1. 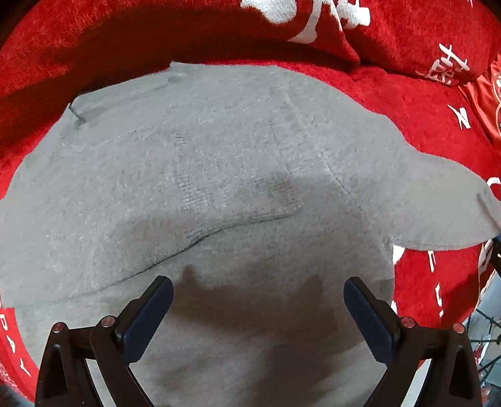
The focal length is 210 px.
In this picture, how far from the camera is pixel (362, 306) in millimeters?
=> Approximately 81mm.
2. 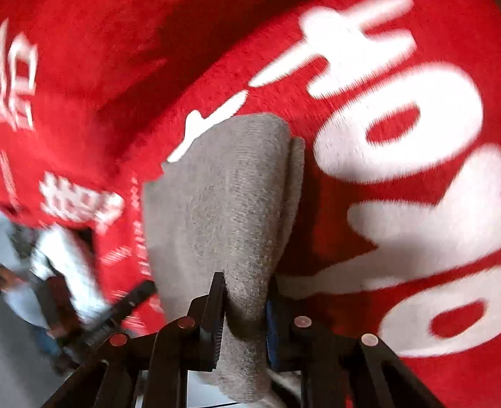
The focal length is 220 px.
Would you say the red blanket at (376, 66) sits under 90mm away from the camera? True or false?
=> False
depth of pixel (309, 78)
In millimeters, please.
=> Roughly 174mm from the viewpoint.
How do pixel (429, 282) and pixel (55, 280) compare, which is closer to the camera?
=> The closer one is pixel (429, 282).
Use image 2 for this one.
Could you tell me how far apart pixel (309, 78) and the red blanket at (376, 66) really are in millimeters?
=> They're about 62mm apart.
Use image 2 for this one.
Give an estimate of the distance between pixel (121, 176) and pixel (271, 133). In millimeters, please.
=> 478mm or so.
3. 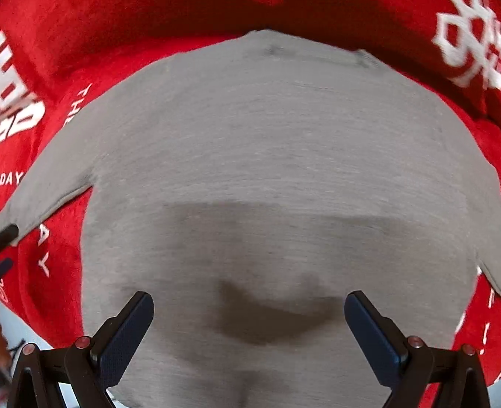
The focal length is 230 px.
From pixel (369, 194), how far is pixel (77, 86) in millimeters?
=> Roughly 437mm in a straight line.
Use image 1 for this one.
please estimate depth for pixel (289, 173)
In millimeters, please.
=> Approximately 148mm.
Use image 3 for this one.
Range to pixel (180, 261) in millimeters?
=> Somewhere near 165mm.
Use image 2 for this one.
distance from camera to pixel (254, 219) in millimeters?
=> Roughly 107mm from the viewpoint.
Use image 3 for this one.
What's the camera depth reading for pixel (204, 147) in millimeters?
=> Close to 183mm.
